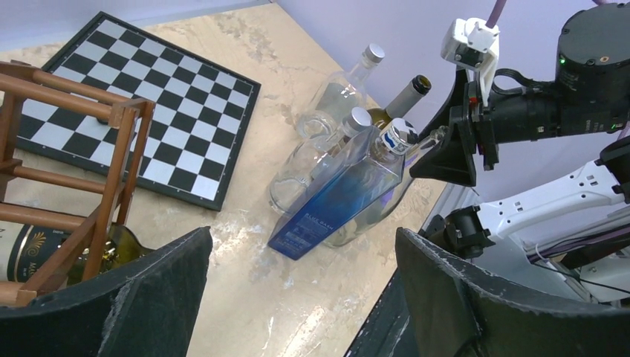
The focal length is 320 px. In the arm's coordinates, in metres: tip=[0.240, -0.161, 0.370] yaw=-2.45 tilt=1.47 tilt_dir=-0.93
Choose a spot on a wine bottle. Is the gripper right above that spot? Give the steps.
Wine bottle: pixel (29, 242)
Where the gripper would land: (192, 344)
Gap right in the image ≈ -0.175 m
Gap up in the image ≈ 0.059 m
Image right, in the arm's axes = (cos(yaw), sin(yaw)) = (cos(-2.45), sin(-2.45)) = (-0.770, -0.638)
Image up, in the arm's axes = (-sin(yaw), cos(yaw)) = (0.638, -0.770)
Move = gap right × image right + gap up × image up = -0.175 × (-0.770, -0.638) + 0.059 × (0.638, -0.770) = (0.172, 0.066) m
Target = tip + move = (0.240, -0.161) + (0.172, 0.066) = (0.412, -0.095) m
Length of the move = √(0.172² + 0.066²) = 0.184 m
Lined up (within 0.02 m)? 0.184 ≥ 0.02, so no
